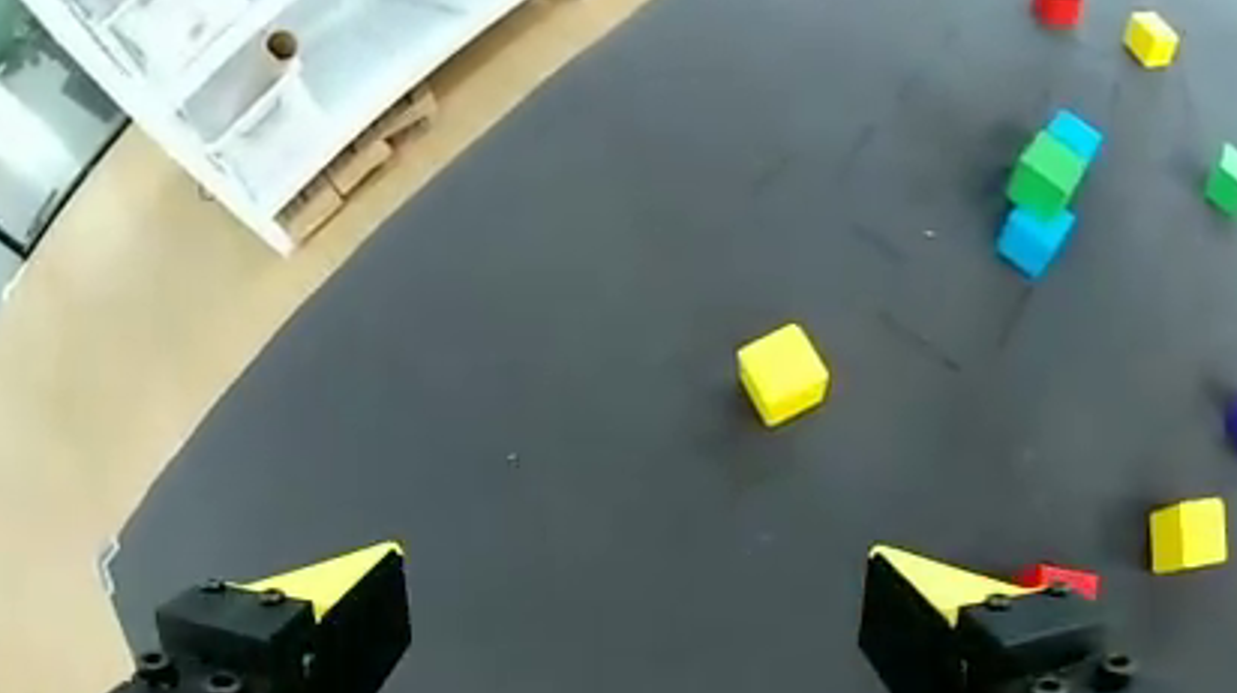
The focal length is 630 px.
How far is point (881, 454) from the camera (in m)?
0.28
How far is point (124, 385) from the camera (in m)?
1.45
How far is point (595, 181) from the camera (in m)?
0.38
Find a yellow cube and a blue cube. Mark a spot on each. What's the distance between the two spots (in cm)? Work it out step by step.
Yellow cube: at (779, 370), depth ≈ 27.5 cm
Blue cube: at (1034, 238), depth ≈ 27.5 cm
Difference in the image plane ≈ 15.5 cm
Depth difference = 27.5 - 27.5 = 0.0 cm
Distance = √(difference in the image plane² + depth difference²) = √(15.5² + 0.0²) = 15.5 cm
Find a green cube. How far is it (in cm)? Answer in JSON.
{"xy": [1046, 175], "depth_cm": 25.5}
